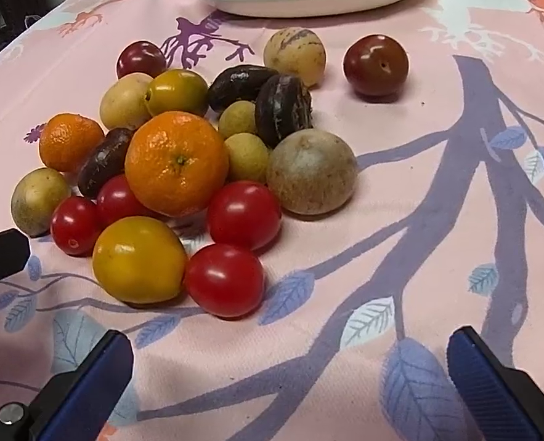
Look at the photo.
Find the depth of the surface at (513, 16). (in cm) Roughly is fine.
Answer:
26
Find the depth of the surface at (153, 119). (in cm) Roughly is fine.
Answer:
16
Find the depth of the surface at (242, 301). (in cm) Roughly is fine.
Answer:
14
Find the depth of the surface at (278, 295). (in cm) Roughly is fine.
Answer:
15
Find the depth of the surface at (501, 112). (in cm) Roughly is fine.
Answer:
19
Find the depth of the surface at (130, 234). (in cm) Roughly is fine.
Answer:
15
From this vantage point, how far off is the surface at (318, 306), in cm? Roughly is fine.
Answer:
14
